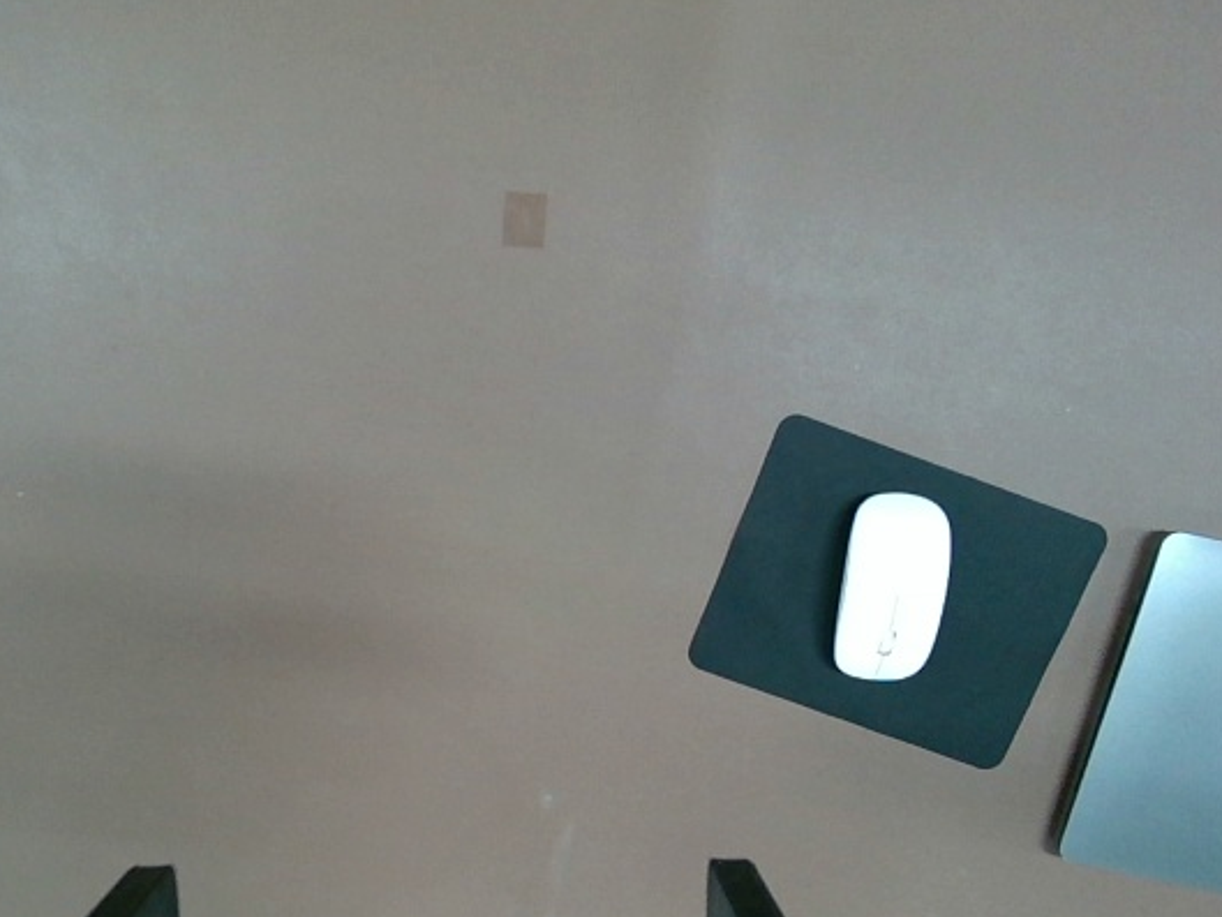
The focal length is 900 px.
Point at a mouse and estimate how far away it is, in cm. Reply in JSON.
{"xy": [895, 583], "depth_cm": 50.6}
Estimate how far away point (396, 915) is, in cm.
58.2
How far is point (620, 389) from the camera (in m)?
0.520
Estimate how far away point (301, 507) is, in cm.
54.0
